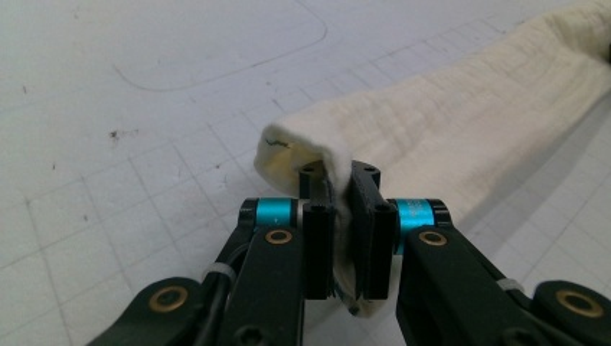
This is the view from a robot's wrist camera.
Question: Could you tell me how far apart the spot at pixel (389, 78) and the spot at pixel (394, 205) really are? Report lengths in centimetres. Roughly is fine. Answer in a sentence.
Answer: The spot at pixel (389, 78) and the spot at pixel (394, 205) are 14 centimetres apart.

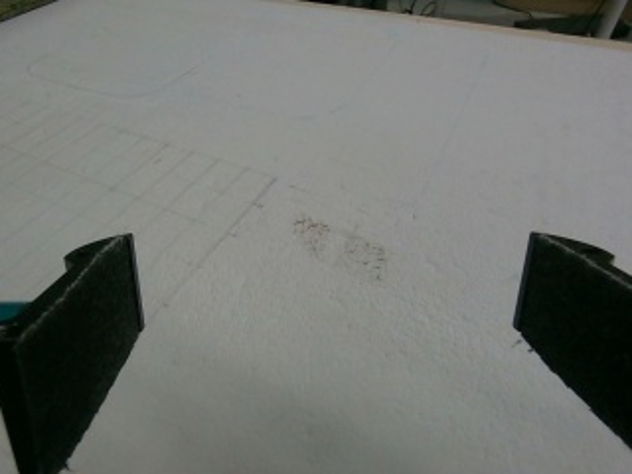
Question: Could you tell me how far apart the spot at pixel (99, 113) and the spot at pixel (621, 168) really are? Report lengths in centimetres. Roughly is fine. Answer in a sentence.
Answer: The spot at pixel (99, 113) and the spot at pixel (621, 168) are 32 centimetres apart.

